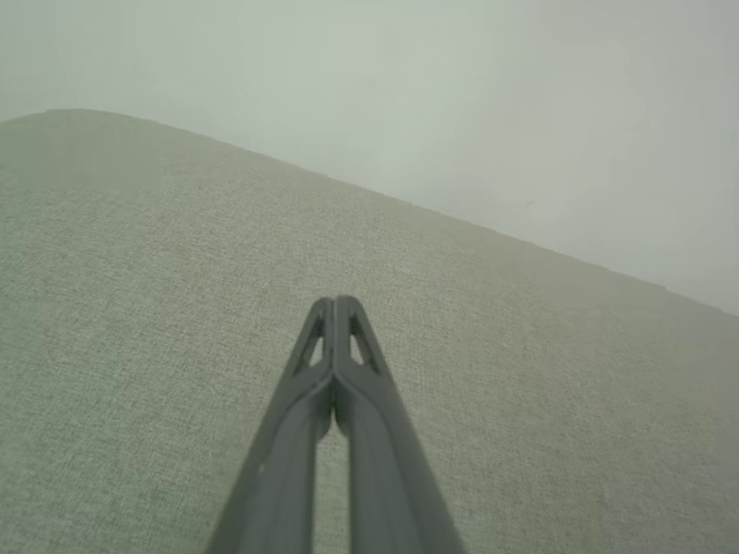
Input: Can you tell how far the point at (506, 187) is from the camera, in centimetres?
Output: about 65.1 centimetres
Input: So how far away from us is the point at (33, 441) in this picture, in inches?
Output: about 6.0 inches
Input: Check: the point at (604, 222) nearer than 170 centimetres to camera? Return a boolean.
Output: true
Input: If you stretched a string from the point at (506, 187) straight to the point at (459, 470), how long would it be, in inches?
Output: about 20.6 inches
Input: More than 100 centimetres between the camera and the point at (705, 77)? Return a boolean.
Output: false
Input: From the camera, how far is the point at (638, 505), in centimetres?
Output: about 22.7 centimetres
